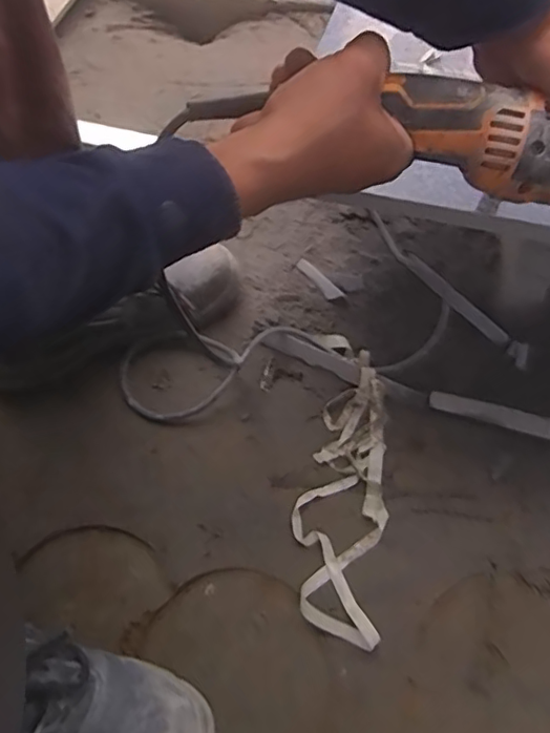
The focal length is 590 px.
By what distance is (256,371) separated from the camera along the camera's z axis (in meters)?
0.642

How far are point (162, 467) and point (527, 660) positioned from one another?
36.6cm

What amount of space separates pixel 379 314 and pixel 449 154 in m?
0.310

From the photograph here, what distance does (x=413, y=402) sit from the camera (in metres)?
0.612

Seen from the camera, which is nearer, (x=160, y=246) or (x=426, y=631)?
(x=160, y=246)

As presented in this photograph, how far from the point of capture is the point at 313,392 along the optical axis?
62.7 centimetres

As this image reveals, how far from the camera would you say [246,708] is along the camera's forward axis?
48.1 centimetres

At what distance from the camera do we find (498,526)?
547 mm

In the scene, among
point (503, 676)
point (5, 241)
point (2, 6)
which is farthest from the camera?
point (503, 676)

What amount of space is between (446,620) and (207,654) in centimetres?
20.9

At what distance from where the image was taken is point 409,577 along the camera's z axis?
53.1cm

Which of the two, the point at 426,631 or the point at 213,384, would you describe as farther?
the point at 213,384

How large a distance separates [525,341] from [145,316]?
411 mm

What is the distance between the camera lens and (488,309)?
2.168 feet

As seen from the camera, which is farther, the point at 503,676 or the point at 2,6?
the point at 503,676

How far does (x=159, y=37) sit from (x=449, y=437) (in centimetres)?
84.8

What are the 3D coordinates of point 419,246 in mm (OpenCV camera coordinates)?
(180, -150, 731)

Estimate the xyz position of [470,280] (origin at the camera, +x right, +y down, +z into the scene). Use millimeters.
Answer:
(233, -102, 698)

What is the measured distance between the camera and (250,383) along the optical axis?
63.6 centimetres

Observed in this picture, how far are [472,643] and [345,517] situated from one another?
0.487 feet

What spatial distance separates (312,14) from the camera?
3.183ft

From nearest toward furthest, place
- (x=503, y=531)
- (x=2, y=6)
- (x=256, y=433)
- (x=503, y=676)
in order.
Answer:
(x=2, y=6) < (x=503, y=676) < (x=503, y=531) < (x=256, y=433)

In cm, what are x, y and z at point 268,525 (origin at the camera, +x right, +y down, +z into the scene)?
(-0.6, 15.0, 55.4)
